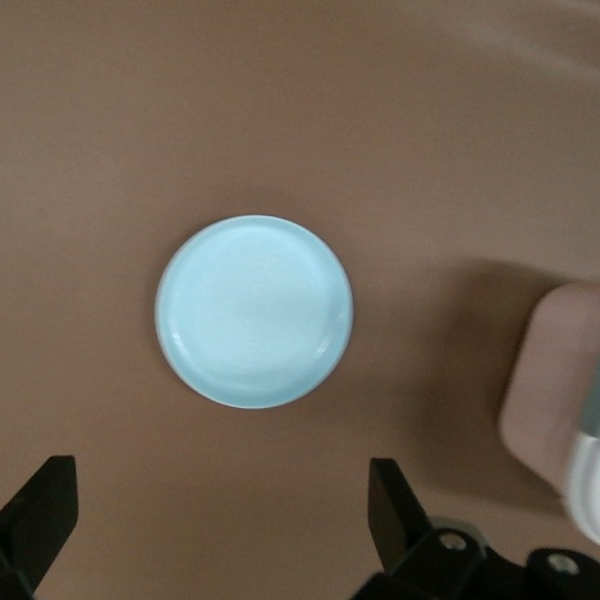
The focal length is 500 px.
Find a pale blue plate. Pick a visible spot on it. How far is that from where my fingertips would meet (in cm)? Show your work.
Where the fingertips would meet: pixel (222, 485), depth ≈ 16.4 cm
Pale blue plate: pixel (253, 300), depth ≈ 48.6 cm
Ahead = object depth - fingertip depth = 48.6 - 16.4 = 32.2 cm
Right of the fingertips ≈ 1.1 cm
Down from the fingertips ≈ -6.1 cm
Straight-line distance = √(ahead² + right² + down²) = √(32.2² + 1.1² + (-6.1)²) = 32.8 cm
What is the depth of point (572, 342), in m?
0.435
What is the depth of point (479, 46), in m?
0.490
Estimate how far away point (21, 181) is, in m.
0.454
